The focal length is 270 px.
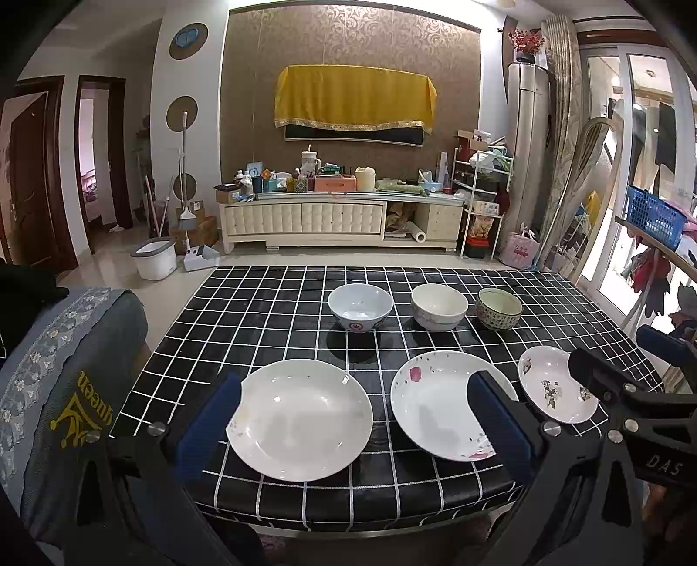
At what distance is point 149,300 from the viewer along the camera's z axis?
48.96 inches

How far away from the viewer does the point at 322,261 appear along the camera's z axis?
172.5 cm

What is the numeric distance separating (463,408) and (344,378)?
176mm

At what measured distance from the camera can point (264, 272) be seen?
0.654 metres

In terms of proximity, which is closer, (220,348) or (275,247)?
(220,348)

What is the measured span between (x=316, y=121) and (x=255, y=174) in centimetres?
59.6

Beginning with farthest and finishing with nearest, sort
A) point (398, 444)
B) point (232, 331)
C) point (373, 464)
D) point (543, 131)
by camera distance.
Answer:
point (543, 131) > point (232, 331) > point (398, 444) > point (373, 464)

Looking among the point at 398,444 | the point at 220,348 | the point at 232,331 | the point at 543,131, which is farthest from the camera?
the point at 543,131

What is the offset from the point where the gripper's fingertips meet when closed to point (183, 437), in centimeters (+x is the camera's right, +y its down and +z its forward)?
(-5.2, 1.1, -6.9)

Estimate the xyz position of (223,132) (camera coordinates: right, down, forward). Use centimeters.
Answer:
(-100.9, -124.7, 163.9)

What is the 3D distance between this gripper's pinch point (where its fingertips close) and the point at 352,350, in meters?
0.313

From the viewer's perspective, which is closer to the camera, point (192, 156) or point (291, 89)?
point (291, 89)

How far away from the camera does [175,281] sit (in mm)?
1439

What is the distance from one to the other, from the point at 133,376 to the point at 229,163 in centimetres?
181.8

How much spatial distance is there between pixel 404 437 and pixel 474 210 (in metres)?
1.824

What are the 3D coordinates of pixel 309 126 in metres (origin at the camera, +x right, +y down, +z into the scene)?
(-0.308, -1.191, 1.647)

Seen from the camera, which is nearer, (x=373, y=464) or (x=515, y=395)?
(x=373, y=464)

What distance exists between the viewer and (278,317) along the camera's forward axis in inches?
19.85

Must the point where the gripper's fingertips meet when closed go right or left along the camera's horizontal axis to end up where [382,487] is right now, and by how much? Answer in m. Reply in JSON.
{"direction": "right", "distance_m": 0.034}

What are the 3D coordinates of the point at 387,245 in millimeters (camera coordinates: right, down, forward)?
(247, -334, 1892)

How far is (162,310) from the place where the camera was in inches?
46.58

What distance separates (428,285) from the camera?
0.522 meters

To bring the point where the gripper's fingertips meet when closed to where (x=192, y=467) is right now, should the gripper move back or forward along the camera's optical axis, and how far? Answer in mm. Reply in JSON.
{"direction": "back", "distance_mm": 69}

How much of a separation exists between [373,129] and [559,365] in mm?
1893

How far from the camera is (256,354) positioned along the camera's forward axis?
0.414 meters

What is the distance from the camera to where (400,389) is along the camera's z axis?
13.53 inches

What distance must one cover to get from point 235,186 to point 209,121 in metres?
0.724
